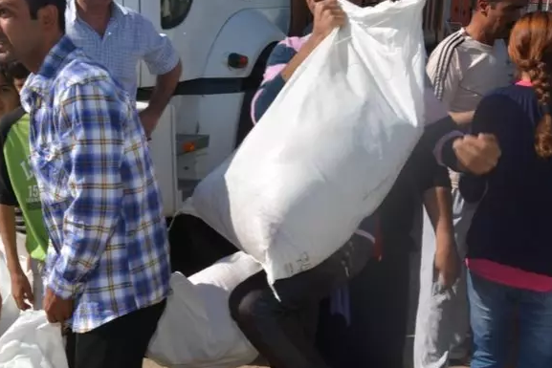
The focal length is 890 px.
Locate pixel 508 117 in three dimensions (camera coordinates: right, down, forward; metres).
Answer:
(0.70, -0.20, 2.75)

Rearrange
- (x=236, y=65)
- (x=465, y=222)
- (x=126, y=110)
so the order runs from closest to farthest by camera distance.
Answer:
1. (x=126, y=110)
2. (x=465, y=222)
3. (x=236, y=65)

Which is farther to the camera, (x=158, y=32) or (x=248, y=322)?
(x=158, y=32)

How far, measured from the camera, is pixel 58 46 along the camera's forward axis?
2452mm

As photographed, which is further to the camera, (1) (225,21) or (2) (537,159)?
(1) (225,21)

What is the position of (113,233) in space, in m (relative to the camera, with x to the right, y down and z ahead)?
(-0.45, 0.14, 2.44)

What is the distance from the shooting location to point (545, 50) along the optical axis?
8.99 ft

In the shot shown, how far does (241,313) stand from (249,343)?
620mm

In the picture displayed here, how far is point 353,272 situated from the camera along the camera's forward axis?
2859 millimetres

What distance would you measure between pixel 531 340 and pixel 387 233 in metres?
0.71

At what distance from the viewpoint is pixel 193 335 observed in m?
3.26

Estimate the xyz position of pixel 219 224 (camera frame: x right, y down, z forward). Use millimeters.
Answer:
(-180, 128, 2829)

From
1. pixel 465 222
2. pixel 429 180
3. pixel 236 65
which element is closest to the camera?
pixel 429 180

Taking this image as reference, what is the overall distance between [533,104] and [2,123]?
1849 mm

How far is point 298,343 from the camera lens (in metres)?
2.78

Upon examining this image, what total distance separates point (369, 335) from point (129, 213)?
1289 millimetres

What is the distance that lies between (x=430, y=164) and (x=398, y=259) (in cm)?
51

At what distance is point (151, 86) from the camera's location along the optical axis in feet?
15.2

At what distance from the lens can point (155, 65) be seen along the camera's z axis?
4.12 metres

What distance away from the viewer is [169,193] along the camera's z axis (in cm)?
472

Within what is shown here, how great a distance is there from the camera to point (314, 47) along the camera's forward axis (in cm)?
284

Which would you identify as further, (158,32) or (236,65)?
(236,65)

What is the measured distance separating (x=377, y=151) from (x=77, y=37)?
164 centimetres
